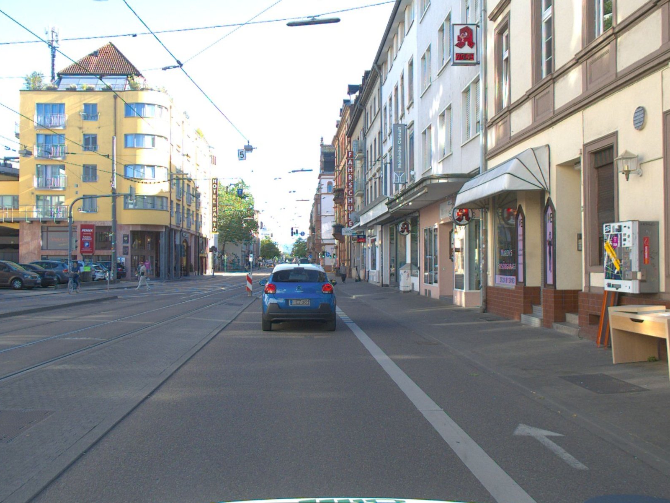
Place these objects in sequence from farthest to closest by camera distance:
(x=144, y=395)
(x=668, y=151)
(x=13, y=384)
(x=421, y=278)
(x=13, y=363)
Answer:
(x=421, y=278)
(x=13, y=363)
(x=668, y=151)
(x=13, y=384)
(x=144, y=395)

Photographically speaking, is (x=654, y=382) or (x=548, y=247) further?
(x=548, y=247)

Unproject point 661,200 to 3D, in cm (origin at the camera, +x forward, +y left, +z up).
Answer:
(1014, -483, 72)

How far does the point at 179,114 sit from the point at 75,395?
2720 inches

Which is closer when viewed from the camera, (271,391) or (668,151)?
(271,391)

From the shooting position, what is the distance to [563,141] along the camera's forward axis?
45.1 ft

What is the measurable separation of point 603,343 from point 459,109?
12298 mm

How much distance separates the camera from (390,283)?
39.0 metres

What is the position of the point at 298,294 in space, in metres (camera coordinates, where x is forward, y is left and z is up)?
(14.65, 0.79, -0.90)

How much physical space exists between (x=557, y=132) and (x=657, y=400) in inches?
304

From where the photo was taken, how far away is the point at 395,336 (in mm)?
14495

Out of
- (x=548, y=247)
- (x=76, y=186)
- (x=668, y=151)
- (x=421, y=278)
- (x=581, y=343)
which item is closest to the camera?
(x=668, y=151)

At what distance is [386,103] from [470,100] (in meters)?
19.6

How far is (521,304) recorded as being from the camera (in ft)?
53.1

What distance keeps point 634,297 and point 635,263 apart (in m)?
0.96

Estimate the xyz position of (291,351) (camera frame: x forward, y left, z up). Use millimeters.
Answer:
(11939, 767, -1678)

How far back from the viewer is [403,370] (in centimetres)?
966

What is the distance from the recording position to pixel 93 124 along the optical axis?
205 feet

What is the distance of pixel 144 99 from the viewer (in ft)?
206

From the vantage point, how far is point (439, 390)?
8.29 metres

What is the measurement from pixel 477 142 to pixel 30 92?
5598cm

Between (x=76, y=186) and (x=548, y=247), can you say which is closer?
(x=548, y=247)

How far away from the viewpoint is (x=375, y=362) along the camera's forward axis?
1054 cm
